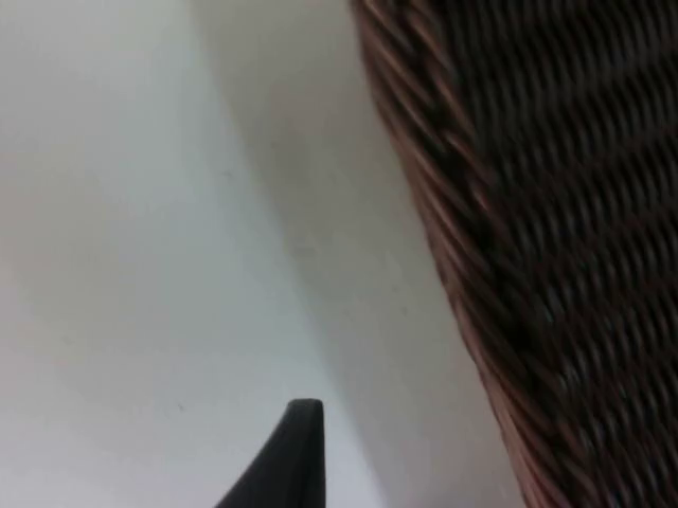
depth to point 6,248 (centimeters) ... 17.9
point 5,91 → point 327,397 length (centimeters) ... 12.7
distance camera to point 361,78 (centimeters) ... 20.7
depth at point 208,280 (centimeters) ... 19.4
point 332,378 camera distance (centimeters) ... 20.4
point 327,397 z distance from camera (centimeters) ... 20.4
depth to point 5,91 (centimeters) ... 17.9
